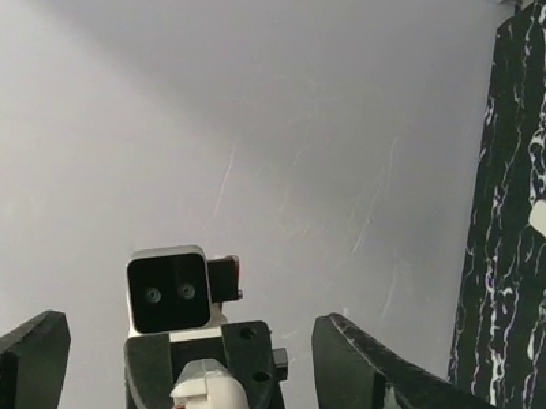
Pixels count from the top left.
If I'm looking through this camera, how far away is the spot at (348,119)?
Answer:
795 mm, roughly.
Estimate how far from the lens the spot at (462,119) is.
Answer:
It's roughly 834 mm from the lens.
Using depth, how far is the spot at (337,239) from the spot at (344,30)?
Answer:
Close to 275 mm.
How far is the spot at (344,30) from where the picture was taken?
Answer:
I'd estimate 810 mm.
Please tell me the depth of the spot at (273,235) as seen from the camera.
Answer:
751 mm from the camera.
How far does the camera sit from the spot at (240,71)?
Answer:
Close to 768 mm.
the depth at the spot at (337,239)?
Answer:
771 mm from the camera.
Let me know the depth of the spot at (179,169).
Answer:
Estimated at 733 mm.
